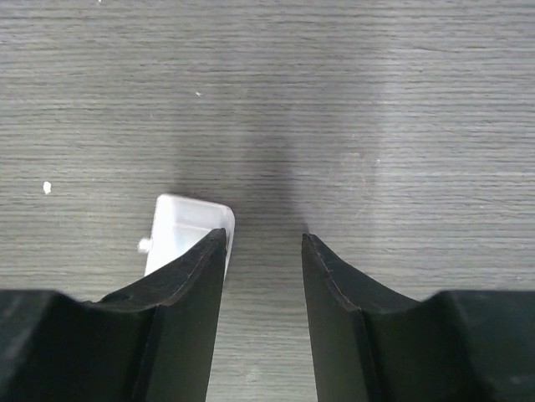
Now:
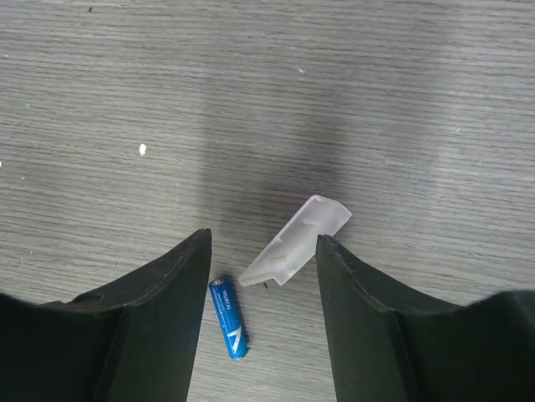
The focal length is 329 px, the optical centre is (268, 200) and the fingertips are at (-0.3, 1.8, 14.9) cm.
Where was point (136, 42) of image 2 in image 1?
[24, 79]
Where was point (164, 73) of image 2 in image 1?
[59, 107]
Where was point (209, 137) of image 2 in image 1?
[116, 168]
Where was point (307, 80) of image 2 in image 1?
[205, 102]
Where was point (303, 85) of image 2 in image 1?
[202, 107]
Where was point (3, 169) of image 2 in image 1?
out of view
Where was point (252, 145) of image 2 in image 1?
[160, 171]
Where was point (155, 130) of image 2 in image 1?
[57, 166]
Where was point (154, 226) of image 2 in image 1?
[71, 265]
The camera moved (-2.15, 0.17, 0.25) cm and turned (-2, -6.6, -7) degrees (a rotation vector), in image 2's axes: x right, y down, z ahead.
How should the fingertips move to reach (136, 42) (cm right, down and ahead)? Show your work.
In image 1: (24, 79)
Lens distortion: small
With the camera's turn undone = (24, 79) rotated by (2, 6.6, 7) degrees = (91, 50)
Parallax in x = 91 − 136 = -45 px
Pixels from centre = 91 − 268 = -177 px
Depth = (focal length × move right − pixels from centre × move ahead) / parallax = (329 × (-2.15) − (-177) × 0.25) / (-45) = (-707.35 − (-44.25)) / (-45) = -663.1 / (-45) = 14.7 cm
Right of the camera = (x − centre x) × depth / focal length = (136 − 268) × 14.7 / 329 = -5.9 cm
Down from the camera = (y − centre y) × depth / focal length = (42 − 200) × 14.7 / 329 = -7.1 cm
Offset = (right, down, depth) − fingertips = (-5.9, -7.1, 14.7) − (-0.3, 1.8, 14.9) = (-5.6, -8.9, -0.2) cm
Would the fingertips close on that exact spot? no
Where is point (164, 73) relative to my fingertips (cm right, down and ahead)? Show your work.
In image 1: (59, 107)
Lens distortion: small
With the camera's turn undone = (59, 107) rotated by (2, 6.6, 7) degrees = (119, 79)
Parallax in x = 119 − 164 = -45 px
Pixels from centre = 119 − 268 = -149 px
Depth = (focal length × move right − pixels from centre × move ahead) / parallax = (329 × (-2.15) − (-149) × 0.25) / (-45) = (-707.35 − (-37.25)) / (-45) = -670.1 / (-45) = 14.9 cm
Right of the camera = (x − centre x) × depth / focal length = (164 − 268) × 14.9 / 329 = -4.7 cm
Down from the camera = (y − centre y) × depth / focal length = (73 − 200) × 14.9 / 329 = -5.8 cm
Offset = (right, down, depth) − fingertips = (-4.7, -5.8, 14.9) − (-0.3, 1.8, 14.9) = (-4.4, -7.6, 0.0) cm
Would the fingertips close on that exact spot? no
